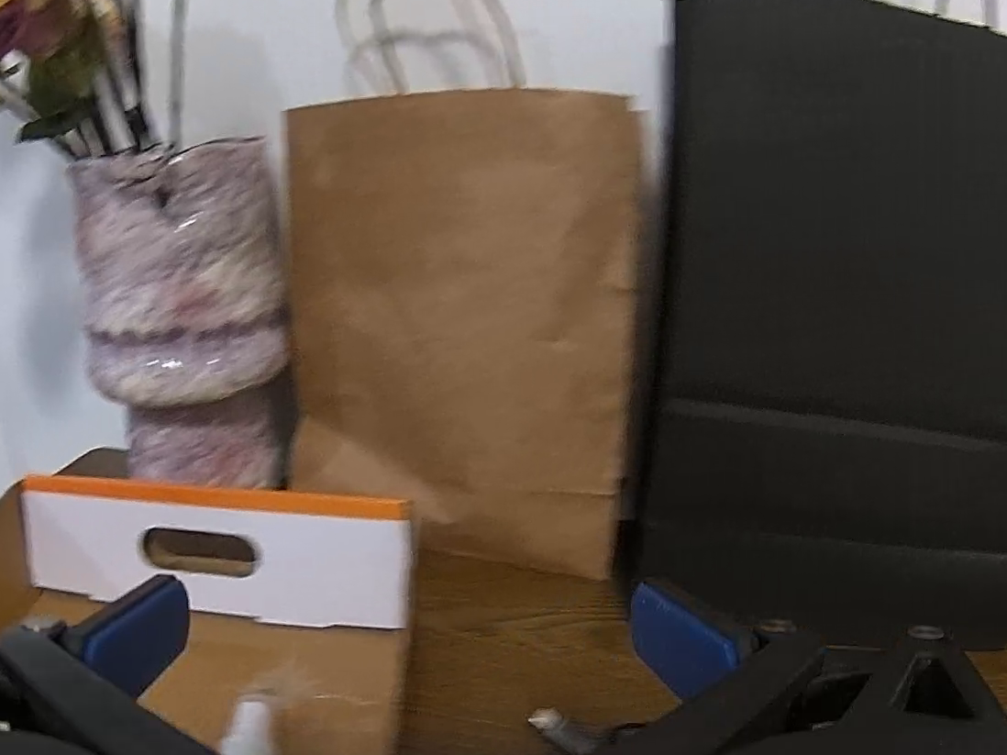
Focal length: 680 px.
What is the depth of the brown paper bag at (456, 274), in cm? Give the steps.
Physical span ~ 26.5 cm
Opposite edges: (445, 551), (465, 90)
Span in the image = sqrt((465 - 445)**2 + (551 - 90)**2) = 461 px
Distance = focal length * physical span / span in the image = 680 * 26.5 / 461 = 39.1 cm
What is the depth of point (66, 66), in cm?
29.3
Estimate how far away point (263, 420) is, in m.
0.441
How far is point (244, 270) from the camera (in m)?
0.380
